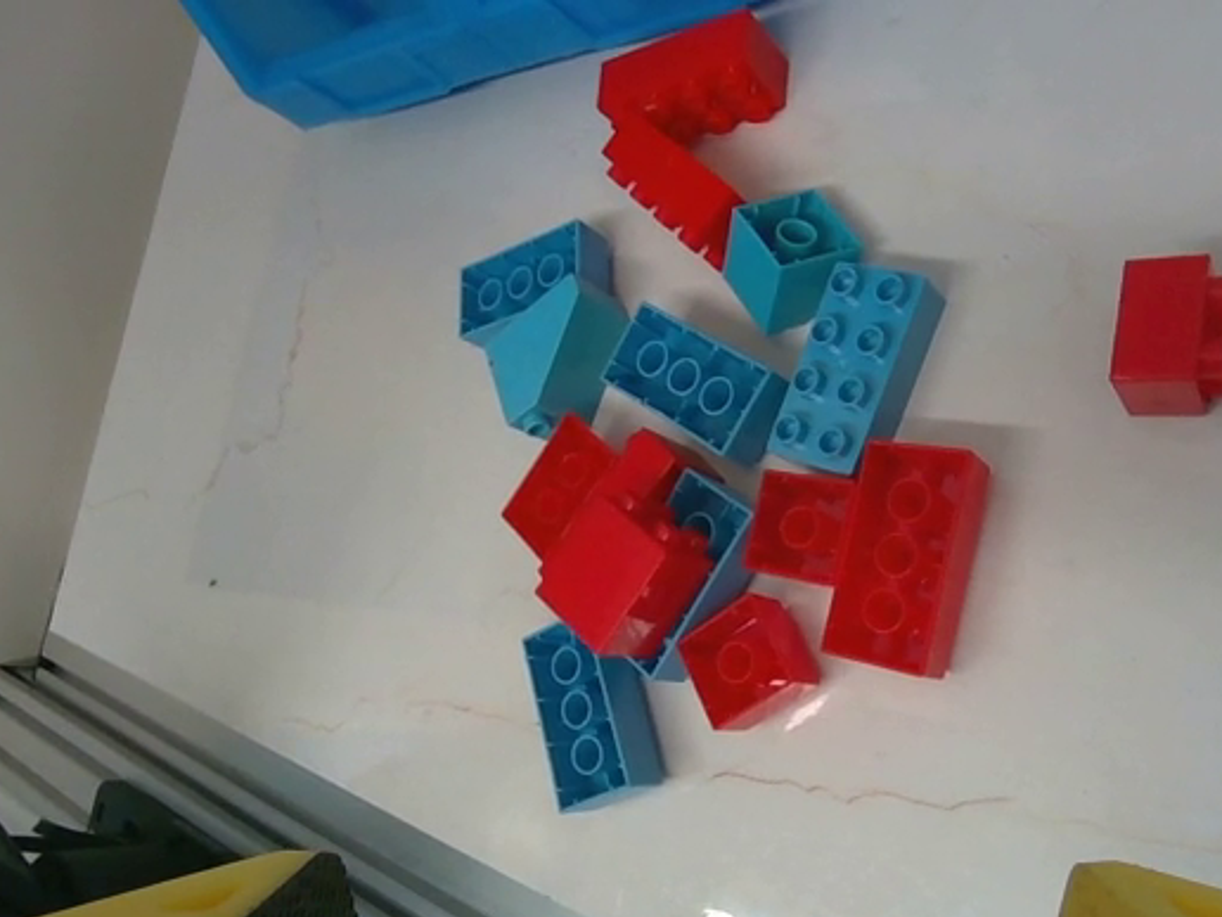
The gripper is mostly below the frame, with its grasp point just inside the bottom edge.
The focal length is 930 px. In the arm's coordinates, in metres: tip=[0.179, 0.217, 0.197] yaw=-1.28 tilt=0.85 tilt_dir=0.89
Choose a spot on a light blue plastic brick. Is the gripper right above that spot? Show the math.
Light blue plastic brick: at (879, 313)
Where the gripper would land: (1077, 813)
Gap right in the image ≈ -0.042 m
Gap up in the image ≈ 0.147 m
Image right, in the arm's axes = (cos(yaw), sin(yaw)) = (cos(-1.28), sin(-1.28)) = (0.287, -0.958)
Image up, in the arm's axes = (-sin(yaw), cos(yaw)) = (0.958, 0.287)
Move = gap right × image right + gap up × image up = -0.042 × (0.287, -0.958) + 0.147 × (0.958, 0.287) = (0.129, 0.082) m
Target = tip + move = (0.179, 0.217) + (0.129, 0.082) = (0.308, 0.299) m
Distance to move = √(0.129² + 0.082²) = 0.153 m
Lined up (within 0.02 m)? 0.153 ≥ 0.02, so no
